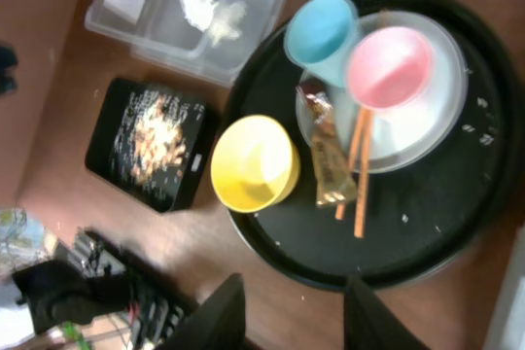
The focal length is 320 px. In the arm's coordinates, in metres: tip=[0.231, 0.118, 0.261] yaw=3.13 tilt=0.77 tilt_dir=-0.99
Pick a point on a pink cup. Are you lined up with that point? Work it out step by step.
Pink cup: at (390, 64)
Spot straight below the gripper: (412, 252)
Offset right in the picture: about 0.002 m
Offset up in the picture: about 0.168 m
Picture right, in the arm's axes = (cos(yaw), sin(yaw)) = (cos(3.13), sin(3.13)) = (-1.000, 0.012)
Picture up, in the arm's axes = (-sin(yaw), cos(yaw)) = (-0.012, -1.000)
Move = offset right * picture right + offset up * picture up = 0.002 * (-1.000, 0.012) + 0.168 * (-0.012, -1.000) = (-0.004, -0.168) m
New position = tip + move = (0.231, 0.118) + (-0.004, -0.168) = (0.227, -0.050) m
Distance to move = sqrt((-0.004)^2 + (-0.168)^2) = 0.168 m
Lined up (within 0.02 m)? 0.168 >= 0.02, so no
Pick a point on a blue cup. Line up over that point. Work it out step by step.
Blue cup: at (323, 34)
Spot straight below the gripper: (412, 252)
Offset right in the picture: about -0.071 m
Offset up in the picture: about 0.235 m
Picture right, in the arm's axes = (cos(yaw), sin(yaw)) = (cos(3.13), sin(3.13)) = (-1.000, 0.012)
Picture up, in the arm's axes = (-sin(yaw), cos(yaw)) = (-0.012, -1.000)
Move = offset right * picture right + offset up * picture up = -0.071 * (-1.000, 0.012) + 0.235 * (-0.012, -1.000) = (0.068, -0.236) m
New position = tip + move = (0.231, 0.118) + (0.068, -0.236) = (0.299, -0.118) m
Distance to move = sqrt(0.068^2 + (-0.236)^2) = 0.246 m
Already lined up (within 0.02 m)? 0.246 >= 0.02, so no
